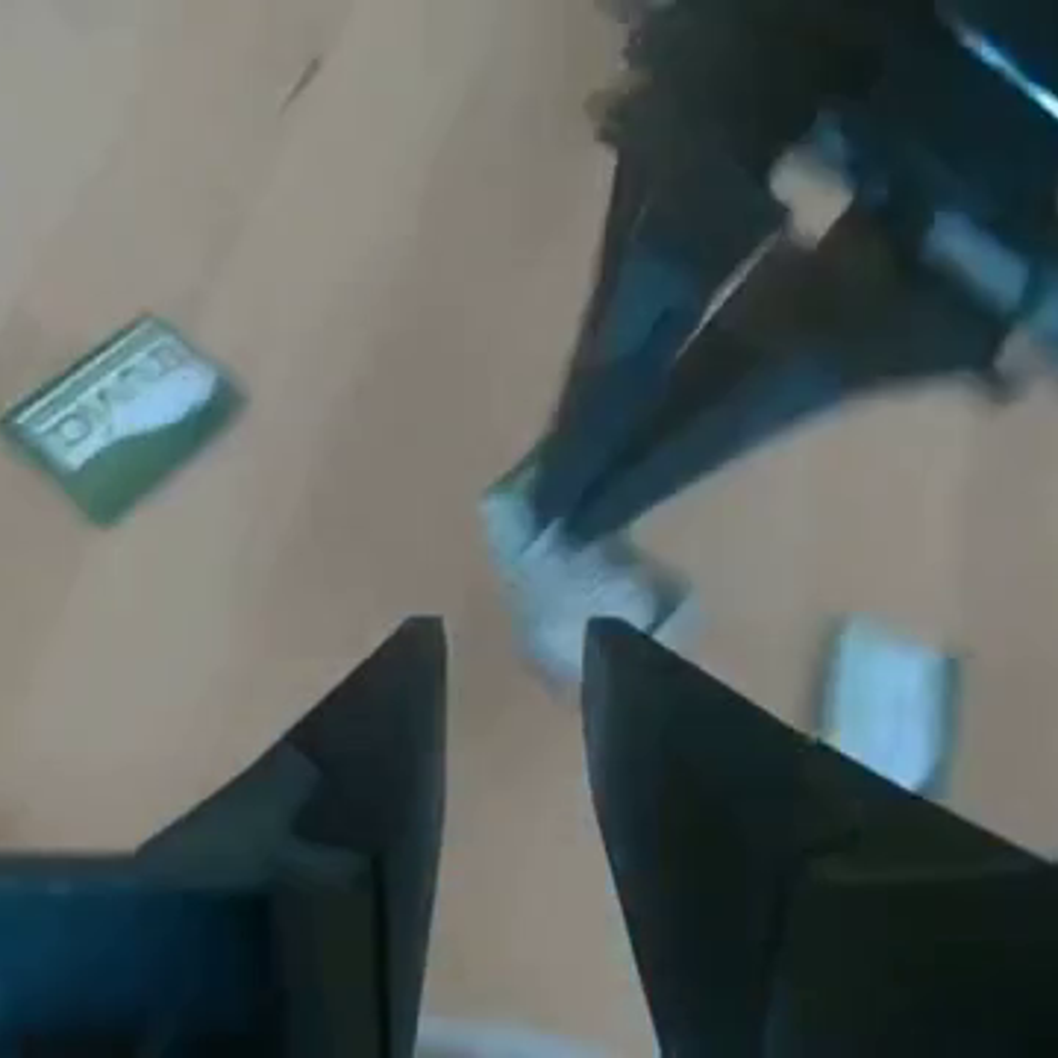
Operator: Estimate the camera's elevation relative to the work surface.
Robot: 23.7cm
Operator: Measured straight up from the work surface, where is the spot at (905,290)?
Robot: 13.2cm
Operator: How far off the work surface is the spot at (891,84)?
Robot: 15.0cm
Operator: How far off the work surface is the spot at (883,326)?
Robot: 12.6cm
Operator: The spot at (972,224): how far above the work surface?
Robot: 14.1cm
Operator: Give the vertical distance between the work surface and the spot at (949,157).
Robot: 14.6cm
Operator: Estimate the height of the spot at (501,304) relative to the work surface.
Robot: 0.0cm
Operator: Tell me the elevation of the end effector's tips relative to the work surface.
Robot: 13.2cm
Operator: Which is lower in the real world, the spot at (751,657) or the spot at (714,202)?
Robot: The spot at (751,657)
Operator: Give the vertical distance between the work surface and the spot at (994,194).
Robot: 14.5cm
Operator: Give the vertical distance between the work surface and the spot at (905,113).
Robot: 14.8cm
